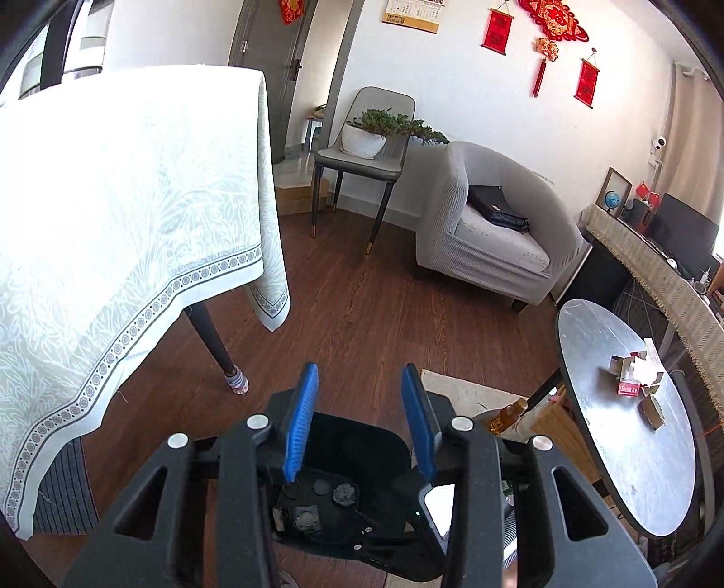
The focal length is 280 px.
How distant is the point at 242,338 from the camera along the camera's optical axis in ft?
2.705

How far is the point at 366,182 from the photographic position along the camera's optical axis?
1.629 meters

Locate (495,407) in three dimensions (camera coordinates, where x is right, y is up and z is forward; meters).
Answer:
(0.463, -0.367, 0.814)

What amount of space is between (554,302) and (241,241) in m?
1.858

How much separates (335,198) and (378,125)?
65.6 centimetres

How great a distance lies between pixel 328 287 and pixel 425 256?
43.1cm

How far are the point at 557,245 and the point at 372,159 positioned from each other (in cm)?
96.6

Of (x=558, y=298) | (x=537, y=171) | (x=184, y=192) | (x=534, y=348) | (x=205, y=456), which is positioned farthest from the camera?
(x=558, y=298)

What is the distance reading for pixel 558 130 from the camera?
1099 millimetres

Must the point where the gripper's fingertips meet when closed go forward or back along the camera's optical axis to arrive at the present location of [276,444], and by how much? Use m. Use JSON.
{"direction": "back", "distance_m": 0.058}

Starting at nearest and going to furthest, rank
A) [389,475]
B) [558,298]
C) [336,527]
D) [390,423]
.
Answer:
[389,475]
[336,527]
[390,423]
[558,298]

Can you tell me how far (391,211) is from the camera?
1697 millimetres

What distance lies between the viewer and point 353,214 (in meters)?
1.746

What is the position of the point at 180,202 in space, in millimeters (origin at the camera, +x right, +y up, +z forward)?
(-185, 101, 231)

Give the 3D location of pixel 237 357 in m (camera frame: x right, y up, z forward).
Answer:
(-0.368, -0.174, 0.767)

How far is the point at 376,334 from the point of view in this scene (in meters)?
0.975

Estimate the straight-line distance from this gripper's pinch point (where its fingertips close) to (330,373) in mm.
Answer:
707

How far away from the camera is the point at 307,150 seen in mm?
3062

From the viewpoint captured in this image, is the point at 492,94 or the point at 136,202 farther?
the point at 492,94

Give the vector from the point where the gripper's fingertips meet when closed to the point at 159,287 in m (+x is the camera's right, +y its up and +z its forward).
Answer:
(-0.220, 0.048, 0.118)

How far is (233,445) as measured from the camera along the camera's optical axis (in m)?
0.066

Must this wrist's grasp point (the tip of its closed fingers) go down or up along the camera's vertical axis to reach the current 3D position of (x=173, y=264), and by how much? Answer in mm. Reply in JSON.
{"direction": "up", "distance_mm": 74}

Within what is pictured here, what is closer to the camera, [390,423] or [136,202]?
[136,202]

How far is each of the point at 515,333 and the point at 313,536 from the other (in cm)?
116.0

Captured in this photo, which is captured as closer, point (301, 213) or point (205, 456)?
point (205, 456)

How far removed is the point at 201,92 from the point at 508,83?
1666mm

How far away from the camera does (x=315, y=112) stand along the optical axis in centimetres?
269.2
